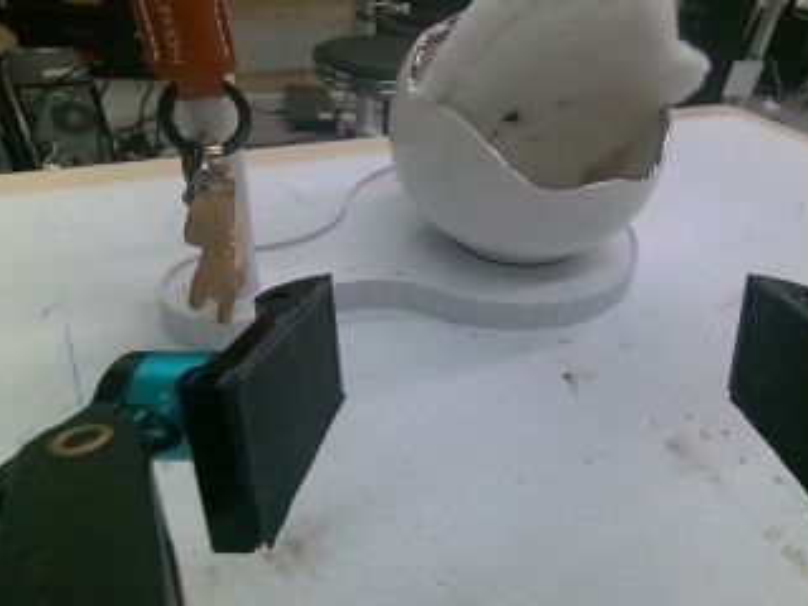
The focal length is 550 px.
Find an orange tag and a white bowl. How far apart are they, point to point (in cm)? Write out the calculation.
Orange tag: at (185, 31), depth ≈ 17.2 cm
White bowl: at (526, 223), depth ≈ 24.0 cm
Gap across the image ≈ 12.4 cm
Depth gap = 24.0 − 17.2 = 6.8 cm
Straight-line distance = √(gap across the image² + depth gap²) = √(12.4² + 6.8²) = 14.1 cm
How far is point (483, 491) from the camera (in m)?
0.187
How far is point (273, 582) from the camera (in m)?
0.153
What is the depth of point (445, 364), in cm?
23.6
